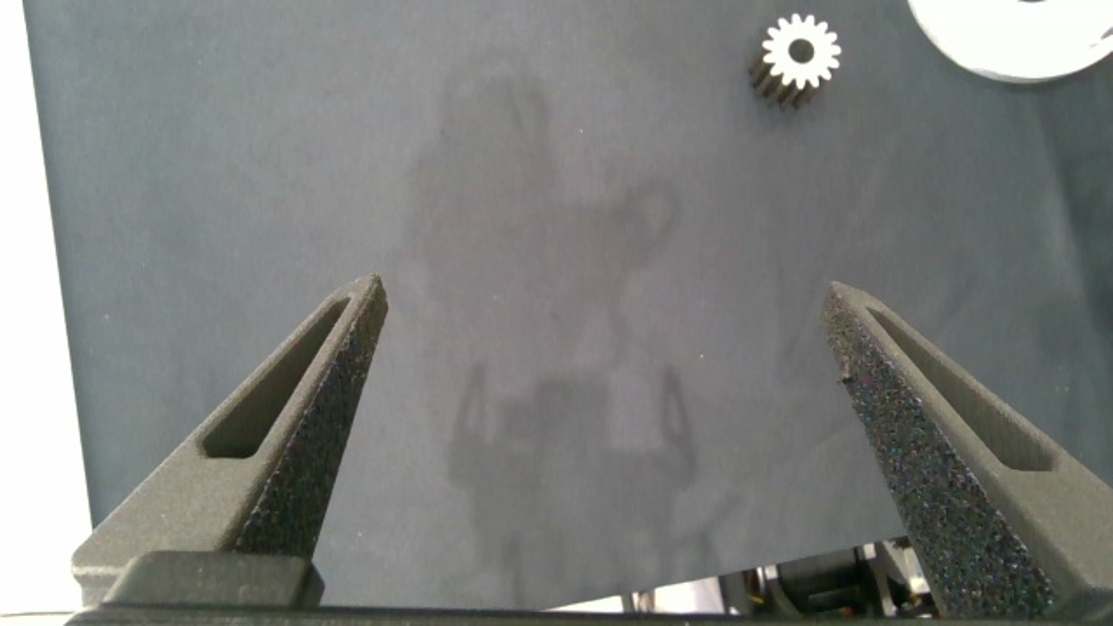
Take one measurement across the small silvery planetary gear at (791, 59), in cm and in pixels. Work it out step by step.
Real span ≈ 3.9 cm
Edges: (764, 44), (826, 79)
Apparent span = √((826 − 764)² + (79 − 44)²) = 71 px
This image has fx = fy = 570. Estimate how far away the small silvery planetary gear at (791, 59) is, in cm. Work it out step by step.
Depth = focal length × real span ÷ apparent span = 570 × 3.9 ÷ 71 = 31.3 cm
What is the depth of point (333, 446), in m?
0.10
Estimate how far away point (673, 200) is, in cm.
32.8
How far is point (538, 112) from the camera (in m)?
0.33
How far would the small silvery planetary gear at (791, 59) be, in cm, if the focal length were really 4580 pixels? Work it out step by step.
Depth = focal length × real span ÷ apparent span = 4580 × 3.9 ÷ 71 = 251.6 cm
